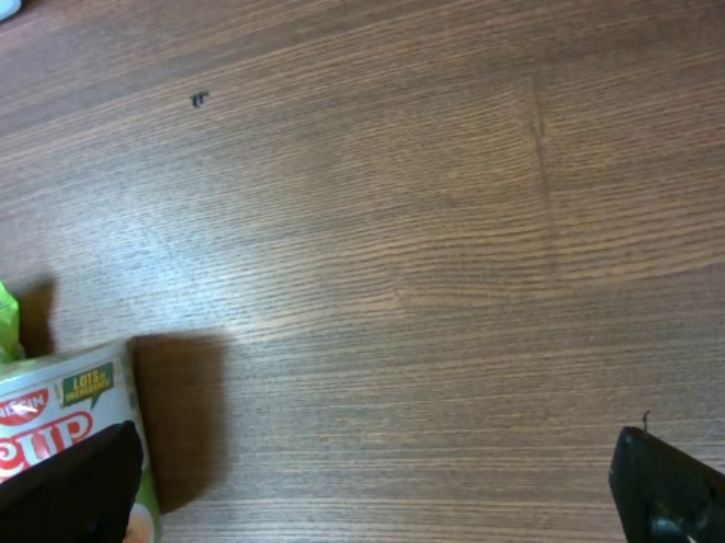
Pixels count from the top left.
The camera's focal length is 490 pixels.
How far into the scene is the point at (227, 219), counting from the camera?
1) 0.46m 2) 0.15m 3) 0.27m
3) 0.27m
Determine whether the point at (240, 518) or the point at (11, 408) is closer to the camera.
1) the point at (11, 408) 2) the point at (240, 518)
1) the point at (11, 408)
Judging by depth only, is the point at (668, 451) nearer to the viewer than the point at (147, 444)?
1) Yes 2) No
1) Yes
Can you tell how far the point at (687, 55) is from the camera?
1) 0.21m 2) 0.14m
1) 0.21m
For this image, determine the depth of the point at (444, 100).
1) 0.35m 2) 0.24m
2) 0.24m
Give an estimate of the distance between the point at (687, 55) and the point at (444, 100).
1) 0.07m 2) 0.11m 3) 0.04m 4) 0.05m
2) 0.11m
